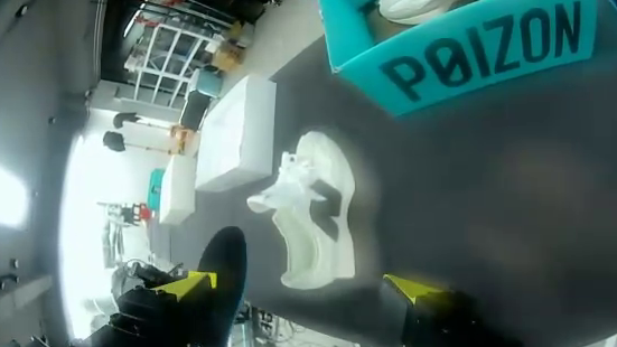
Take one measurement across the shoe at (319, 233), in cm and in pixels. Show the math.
Real size ~ 24.2 cm
Edges: (284, 153), (339, 278)
Size in pixels = sqrt((339 - 284)**2 + (278 - 153)**2) = 137 px
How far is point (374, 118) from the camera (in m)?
0.395
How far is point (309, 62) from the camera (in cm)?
55.6
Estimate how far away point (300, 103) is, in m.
0.564
